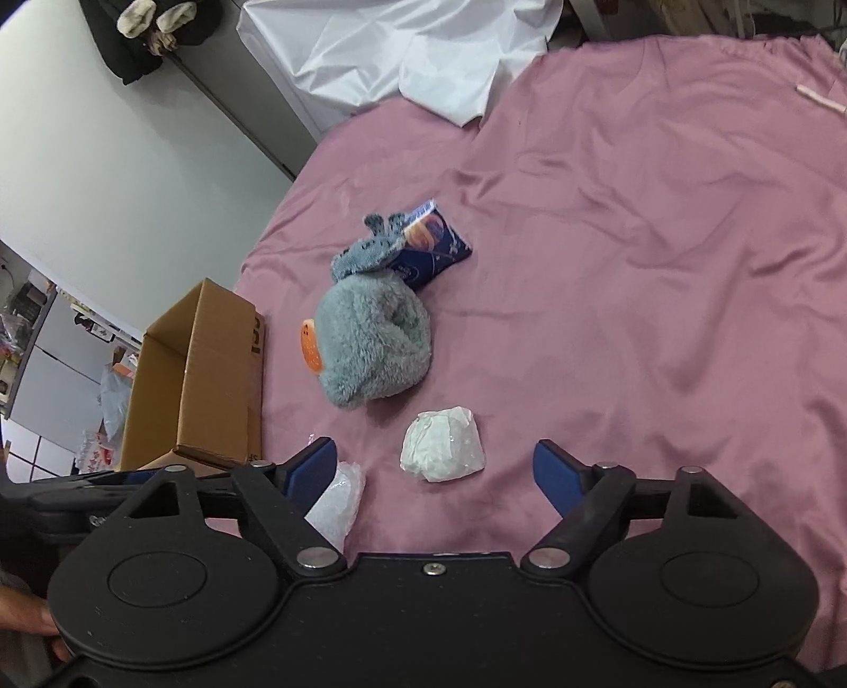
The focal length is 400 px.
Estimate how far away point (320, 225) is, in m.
0.489
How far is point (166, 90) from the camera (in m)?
1.032
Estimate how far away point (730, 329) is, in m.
0.178
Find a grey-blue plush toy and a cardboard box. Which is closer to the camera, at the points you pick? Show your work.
Grey-blue plush toy: pixel (366, 342), depth ≈ 24.1 cm
Cardboard box: pixel (195, 402), depth ≈ 30.2 cm
Compare the depths: 24.1 < 30.2
Closer: grey-blue plush toy
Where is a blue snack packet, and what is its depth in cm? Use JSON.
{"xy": [433, 247], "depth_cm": 30.2}
